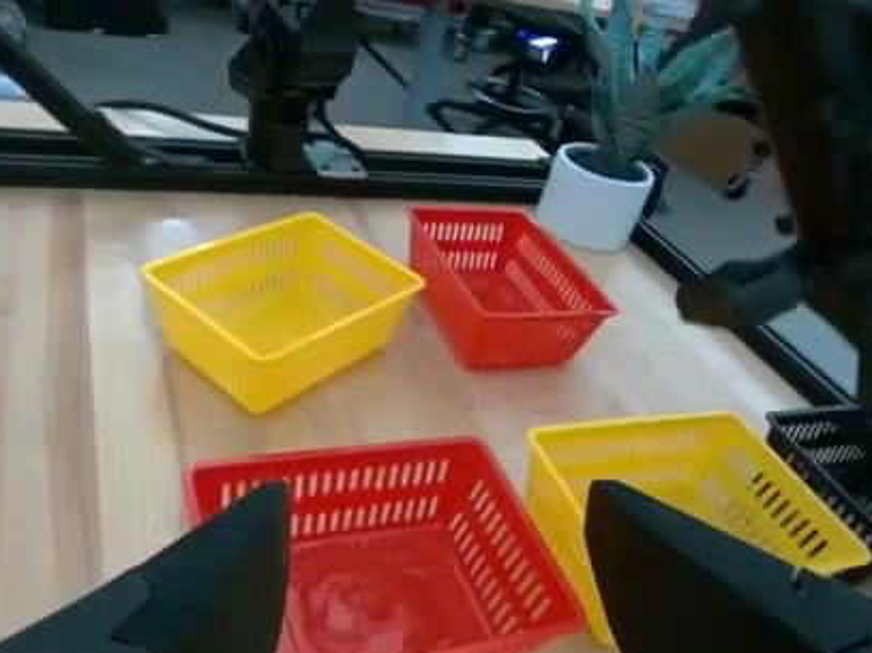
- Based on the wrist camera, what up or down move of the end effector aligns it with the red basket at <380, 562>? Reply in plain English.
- That's 14.9 centimetres down, gripper frame.
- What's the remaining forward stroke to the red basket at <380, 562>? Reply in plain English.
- 20.4 centimetres along the approach axis.
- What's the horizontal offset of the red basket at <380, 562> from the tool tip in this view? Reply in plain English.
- 0.8 centimetres to the left, roughly.
